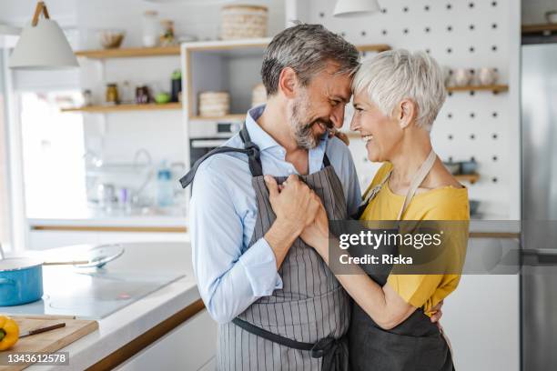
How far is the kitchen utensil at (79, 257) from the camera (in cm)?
223.2
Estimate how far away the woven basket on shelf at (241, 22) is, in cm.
434.0
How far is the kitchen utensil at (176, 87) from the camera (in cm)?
478.5
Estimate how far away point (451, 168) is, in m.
3.927
